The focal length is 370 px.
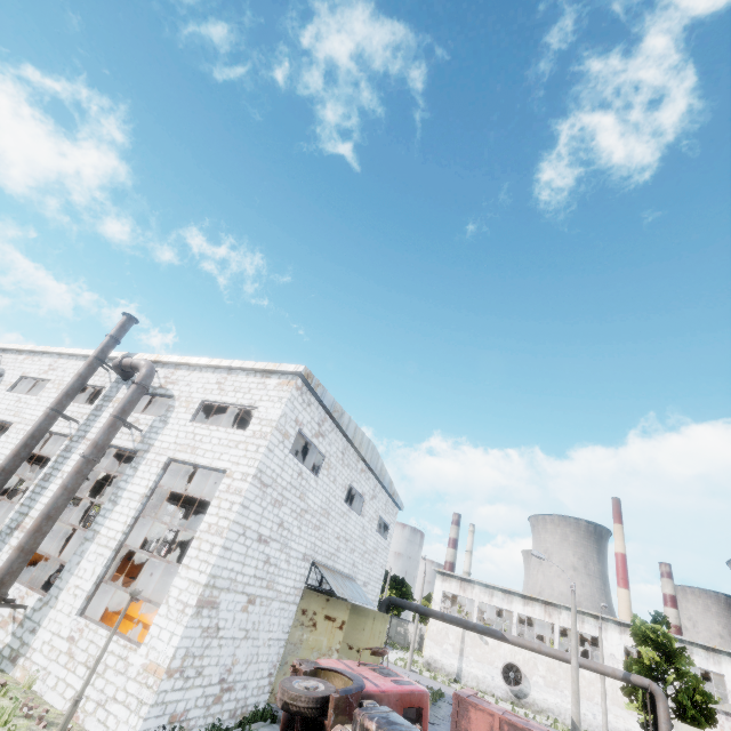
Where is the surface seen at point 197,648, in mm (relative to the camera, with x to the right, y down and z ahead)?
(-4829, 8103, 10477)

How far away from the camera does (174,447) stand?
45.9 ft

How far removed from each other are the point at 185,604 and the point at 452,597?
56484 mm

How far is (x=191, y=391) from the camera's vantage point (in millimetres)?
15586

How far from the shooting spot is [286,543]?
14344 mm

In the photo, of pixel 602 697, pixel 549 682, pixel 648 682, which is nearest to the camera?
pixel 648 682

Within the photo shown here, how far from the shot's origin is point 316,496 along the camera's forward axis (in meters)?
16.4

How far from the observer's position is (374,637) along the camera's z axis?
1983cm

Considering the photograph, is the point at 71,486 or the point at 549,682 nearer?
the point at 71,486

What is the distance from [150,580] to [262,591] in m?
18.3

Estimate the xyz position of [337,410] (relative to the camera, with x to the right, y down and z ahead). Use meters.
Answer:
(-1.31, 2.11, 17.06)

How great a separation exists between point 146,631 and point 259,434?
790 cm

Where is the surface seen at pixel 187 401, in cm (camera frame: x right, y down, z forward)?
(-742, 150, 1527)

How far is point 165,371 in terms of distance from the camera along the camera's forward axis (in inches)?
664

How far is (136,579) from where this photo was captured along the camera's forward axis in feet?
67.8

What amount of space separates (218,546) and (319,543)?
675 centimetres

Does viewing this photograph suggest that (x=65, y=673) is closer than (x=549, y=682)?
Yes

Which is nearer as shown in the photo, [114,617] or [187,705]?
[187,705]

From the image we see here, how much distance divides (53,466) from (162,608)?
29.8ft

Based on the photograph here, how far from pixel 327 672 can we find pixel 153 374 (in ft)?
41.4

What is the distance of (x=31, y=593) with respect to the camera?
12.0 meters

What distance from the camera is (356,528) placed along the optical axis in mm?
20922

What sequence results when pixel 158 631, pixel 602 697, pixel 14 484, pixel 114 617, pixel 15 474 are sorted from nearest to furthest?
pixel 158 631 < pixel 114 617 < pixel 15 474 < pixel 602 697 < pixel 14 484
